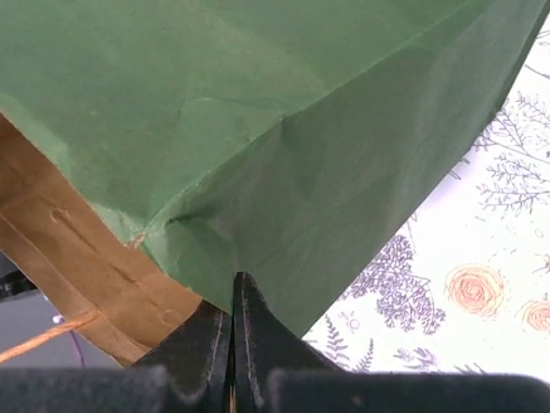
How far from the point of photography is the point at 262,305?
0.373 ft

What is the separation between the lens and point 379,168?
0.179 m

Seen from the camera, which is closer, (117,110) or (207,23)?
(117,110)

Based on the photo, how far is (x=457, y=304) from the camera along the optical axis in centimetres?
34.2

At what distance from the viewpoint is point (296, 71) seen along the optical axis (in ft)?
0.433

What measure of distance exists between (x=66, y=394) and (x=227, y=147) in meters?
0.083

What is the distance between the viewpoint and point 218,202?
0.362 feet

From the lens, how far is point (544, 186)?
1.018ft

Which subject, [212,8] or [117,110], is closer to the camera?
[117,110]

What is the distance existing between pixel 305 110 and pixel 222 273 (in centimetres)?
4.5

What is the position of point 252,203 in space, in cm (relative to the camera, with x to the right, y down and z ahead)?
(-0.6, -0.1, 12.2)

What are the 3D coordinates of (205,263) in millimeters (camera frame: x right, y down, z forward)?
(-15, 13, 109)

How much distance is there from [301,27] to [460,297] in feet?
0.840

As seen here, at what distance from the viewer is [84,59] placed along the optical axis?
121 millimetres

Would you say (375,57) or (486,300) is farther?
(486,300)

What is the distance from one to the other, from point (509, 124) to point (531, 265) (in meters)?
0.089

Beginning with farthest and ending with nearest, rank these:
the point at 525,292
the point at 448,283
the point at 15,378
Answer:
the point at 448,283
the point at 525,292
the point at 15,378

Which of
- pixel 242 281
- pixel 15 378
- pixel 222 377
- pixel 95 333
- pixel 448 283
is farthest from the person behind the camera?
pixel 448 283

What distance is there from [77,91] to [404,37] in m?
0.099

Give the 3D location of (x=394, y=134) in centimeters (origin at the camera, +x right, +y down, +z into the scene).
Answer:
(4.1, -2.5, 17.5)

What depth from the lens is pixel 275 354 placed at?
0.279ft

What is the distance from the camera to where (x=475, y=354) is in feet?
1.114

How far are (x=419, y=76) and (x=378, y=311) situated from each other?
23.8 cm
